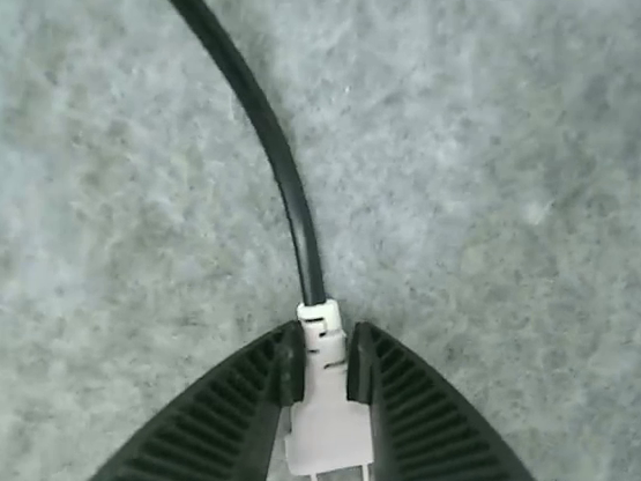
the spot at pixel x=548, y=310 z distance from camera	5.4 inches
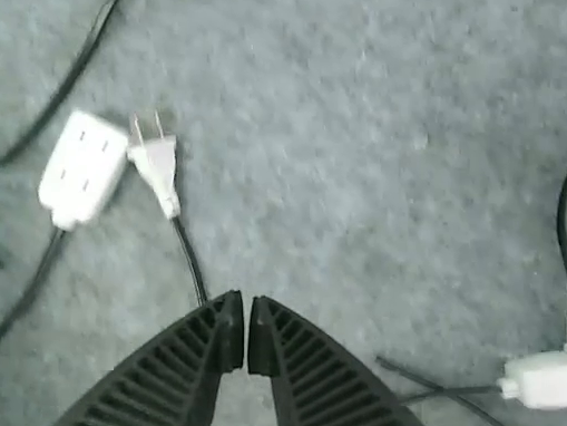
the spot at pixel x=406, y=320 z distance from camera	11.0 inches
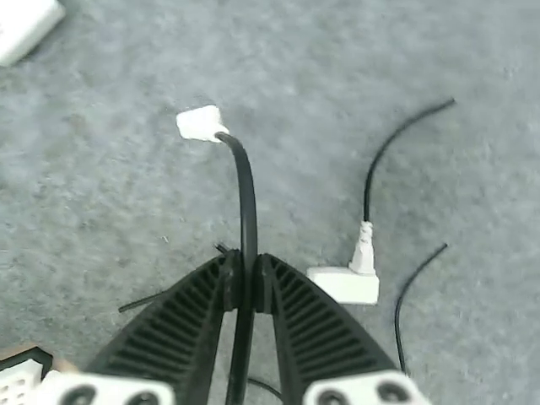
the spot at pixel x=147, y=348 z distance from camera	3.4 inches
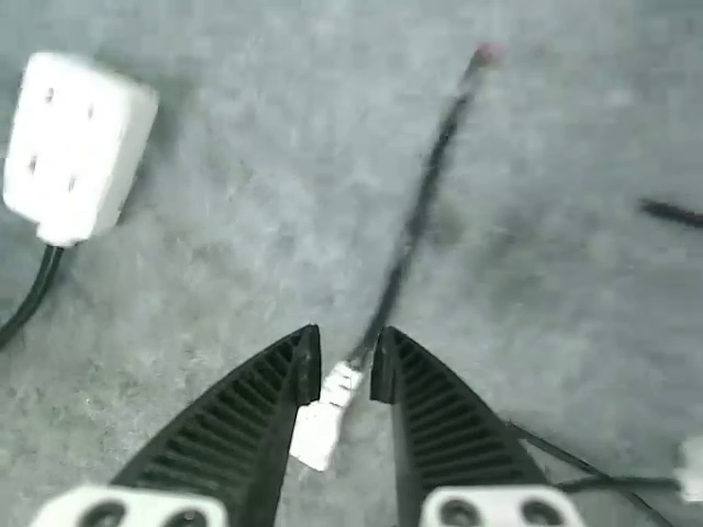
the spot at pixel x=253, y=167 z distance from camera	6.5 inches
